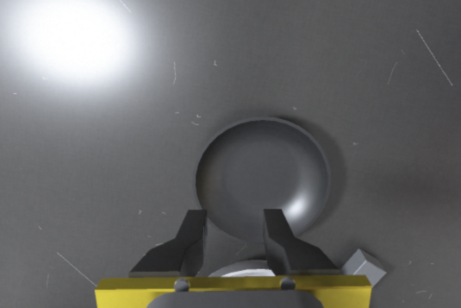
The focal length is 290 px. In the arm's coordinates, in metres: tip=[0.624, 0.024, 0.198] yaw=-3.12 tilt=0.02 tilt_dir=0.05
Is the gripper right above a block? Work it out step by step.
Block: at (364, 267)
Where the gripper would land: (238, 141)
Offset right in the picture ≈ 0.132 m
Offset up in the picture ≈ -0.132 m
Picture right, in the arm's axes = (cos(yaw), sin(yaw)) = (cos(-3.12), sin(-3.12)) = (-1.000, -0.022)
Picture up, in the arm's axes = (-sin(yaw), cos(yaw)) = (0.022, -1.000)
Move = offset right × picture right + offset up × picture up = 0.132 × (-1.000, -0.022) + (-0.132) × (0.022, -1.000) = (-0.135, 0.129) m
Target = tip + move = (0.624, 0.024) + (-0.135, 0.129) = (0.489, 0.153) m
Length of the move = √((-0.135)² + 0.129²) = 0.187 m
Lined up (within 0.02 m)? 0.187 ≥ 0.02, so no
